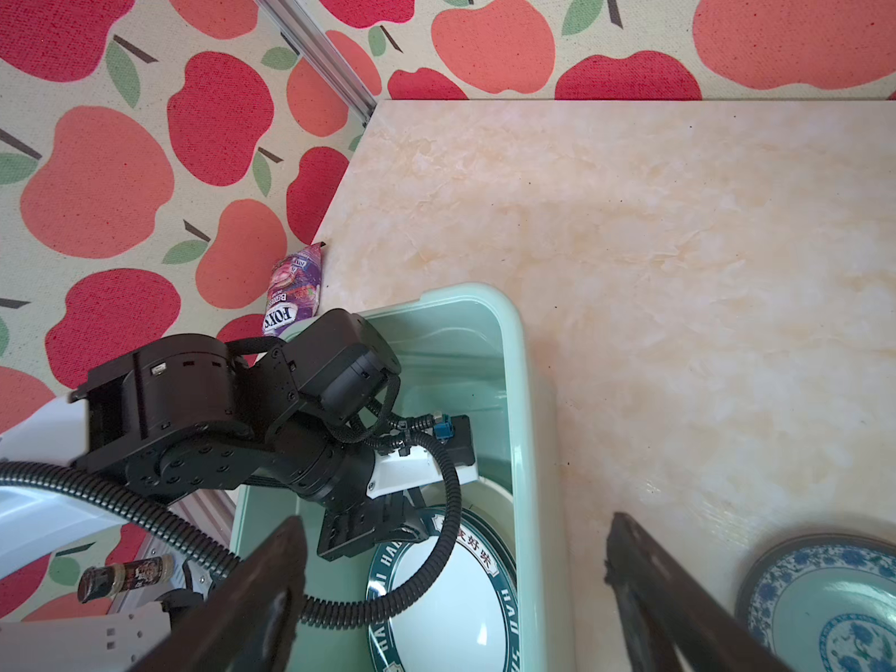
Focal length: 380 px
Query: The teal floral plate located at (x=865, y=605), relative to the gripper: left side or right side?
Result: right
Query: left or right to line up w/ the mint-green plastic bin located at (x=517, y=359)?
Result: right
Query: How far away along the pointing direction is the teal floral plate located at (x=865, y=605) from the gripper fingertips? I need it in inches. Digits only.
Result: 3.7
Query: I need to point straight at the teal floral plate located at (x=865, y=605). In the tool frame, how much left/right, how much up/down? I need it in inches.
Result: 11.4 to the right, 7.7 down
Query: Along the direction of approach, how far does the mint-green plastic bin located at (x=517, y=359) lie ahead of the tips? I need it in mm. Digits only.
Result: 141
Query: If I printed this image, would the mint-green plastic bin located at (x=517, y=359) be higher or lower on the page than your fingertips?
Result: higher
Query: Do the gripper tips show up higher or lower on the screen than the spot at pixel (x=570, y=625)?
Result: higher
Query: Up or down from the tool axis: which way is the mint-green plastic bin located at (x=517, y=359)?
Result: down
